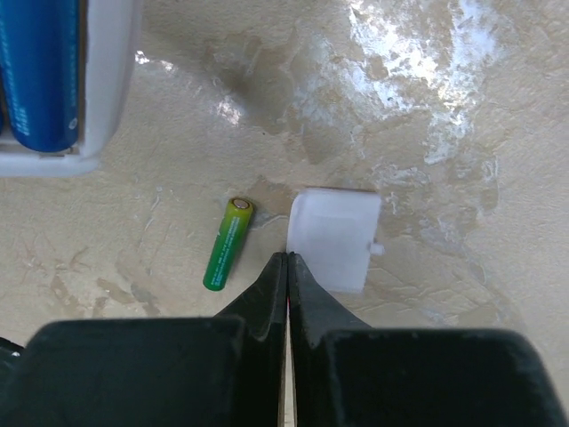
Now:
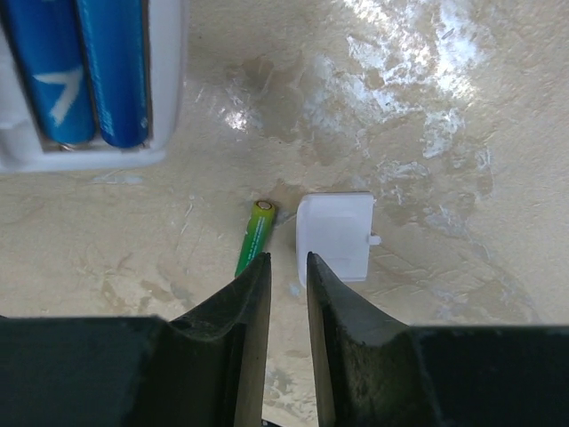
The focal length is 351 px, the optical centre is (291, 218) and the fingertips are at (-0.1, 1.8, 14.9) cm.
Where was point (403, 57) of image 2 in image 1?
[412, 45]
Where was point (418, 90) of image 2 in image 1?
[425, 85]
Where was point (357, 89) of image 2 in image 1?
[357, 78]
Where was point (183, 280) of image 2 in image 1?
[146, 281]
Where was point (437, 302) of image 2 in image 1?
[426, 322]
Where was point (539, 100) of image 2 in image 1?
[558, 109]
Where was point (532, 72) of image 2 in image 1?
[554, 76]
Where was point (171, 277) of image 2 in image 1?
[131, 276]
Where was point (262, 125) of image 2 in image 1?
[245, 112]
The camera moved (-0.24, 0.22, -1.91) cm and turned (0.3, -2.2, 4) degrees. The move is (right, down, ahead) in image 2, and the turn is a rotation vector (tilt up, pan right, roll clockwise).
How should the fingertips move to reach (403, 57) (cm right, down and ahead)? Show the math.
Match in image 1: (412, 45)
Lens distortion: small
Without the rotation = (412, 45) rotated by (-0.3, 2.2, -4) degrees = (414, 36)
Parallax in y = 36 - 57 = -21 px
Pixels from centre = 36 - 218 = -182 px
Depth = (focal length × move down - pixels from centre × move ahead) / parallax = (351 × 0.22 - (-182) × (-1.91)) / (-21) = (77.22 - 347.62) / (-21) = -270.4 / (-21) = 12.9 cm
Right of the camera = (x - centre x) × depth / focal length = (403 - 291) × 12.9 / 351 = 4.1 cm
Down from the camera = (y - centre y) × depth / focal length = (57 - 218) × 12.9 / 351 = -5.9 cm
From the fingertips = (right, down, depth) - fingertips = (4.1, -5.9, 12.9) - (-0.1, 1.8, 14.9) = (4.2, -7.7, -2.0) cm
Between the fingers? no
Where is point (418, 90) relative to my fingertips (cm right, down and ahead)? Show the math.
Match in image 1: (425, 85)
Lens distortion: small
Without the rotation = (425, 85) rotated by (-0.3, 2.2, -4) degrees = (431, 76)
Parallax in y = 76 - 90 = -14 px
Pixels from centre = 76 - 218 = -142 px
Depth = (focal length × move down - pixels from centre × move ahead) / parallax = (351 × 0.22 - (-142) × (-1.91)) / (-14) = (77.22 - 271.22) / (-14) = -194 / (-14) = 13.9 cm
Right of the camera = (x - centre x) × depth / focal length = (418 - 291) × 13.9 / 351 = 5.0 cm
Down from the camera = (y - centre y) × depth / focal length = (90 - 218) × 13.9 / 351 = -5.1 cm
From the fingertips = (right, down, depth) - fingertips = (5.0, -5.1, 13.9) - (-0.1, 1.8, 14.9) = (5.1, -6.9, -1.0) cm
Between the fingers? no
